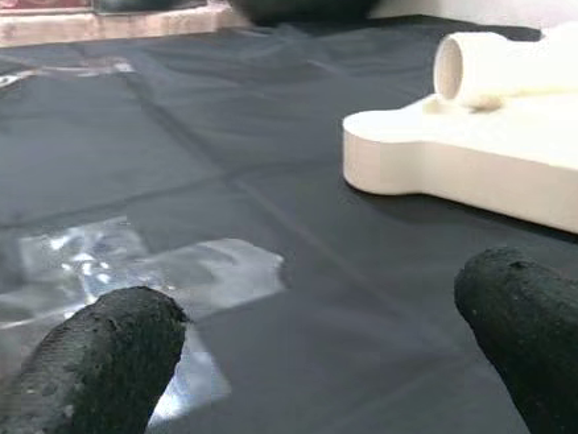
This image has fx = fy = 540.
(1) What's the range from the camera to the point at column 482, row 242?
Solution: 27.3 cm
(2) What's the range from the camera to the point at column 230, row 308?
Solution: 22.3 cm
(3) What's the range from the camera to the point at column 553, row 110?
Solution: 35.2 cm
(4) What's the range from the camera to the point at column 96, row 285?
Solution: 23.6 cm
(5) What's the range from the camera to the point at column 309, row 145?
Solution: 39.9 cm
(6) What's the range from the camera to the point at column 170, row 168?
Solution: 36.0 cm
